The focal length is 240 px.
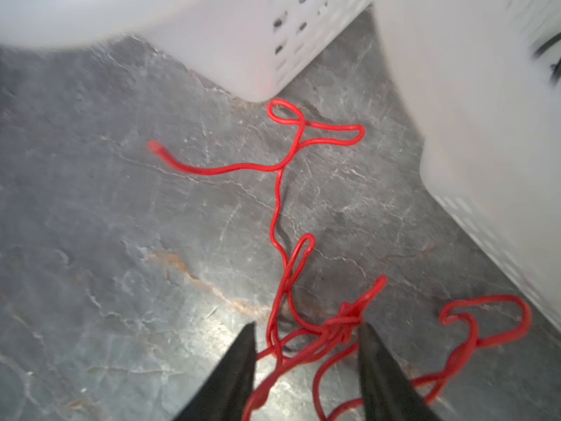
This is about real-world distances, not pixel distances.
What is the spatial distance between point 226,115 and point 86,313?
131 mm

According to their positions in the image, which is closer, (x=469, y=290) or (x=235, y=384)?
(x=235, y=384)

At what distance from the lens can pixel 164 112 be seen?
0.486ft

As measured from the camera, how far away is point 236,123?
13.9cm

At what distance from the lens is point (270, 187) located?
0.133 metres

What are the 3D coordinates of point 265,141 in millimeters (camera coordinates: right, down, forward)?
(-7, -37, 135)

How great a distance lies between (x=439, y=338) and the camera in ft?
0.367

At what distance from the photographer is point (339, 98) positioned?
0.420 feet

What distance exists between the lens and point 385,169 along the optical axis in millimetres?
121

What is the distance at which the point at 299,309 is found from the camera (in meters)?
0.126

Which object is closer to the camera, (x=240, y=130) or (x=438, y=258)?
(x=438, y=258)

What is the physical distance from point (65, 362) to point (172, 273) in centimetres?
7.5

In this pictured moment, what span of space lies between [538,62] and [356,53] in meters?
0.092

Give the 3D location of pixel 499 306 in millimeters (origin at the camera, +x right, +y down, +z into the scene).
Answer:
(110, 45, 107)

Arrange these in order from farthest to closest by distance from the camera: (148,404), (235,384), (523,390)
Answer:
(148,404)
(523,390)
(235,384)

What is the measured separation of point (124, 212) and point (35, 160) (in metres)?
0.067

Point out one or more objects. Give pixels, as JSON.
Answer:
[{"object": "loose cable", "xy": [278, 204]}]

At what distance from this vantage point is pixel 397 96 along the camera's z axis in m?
0.121
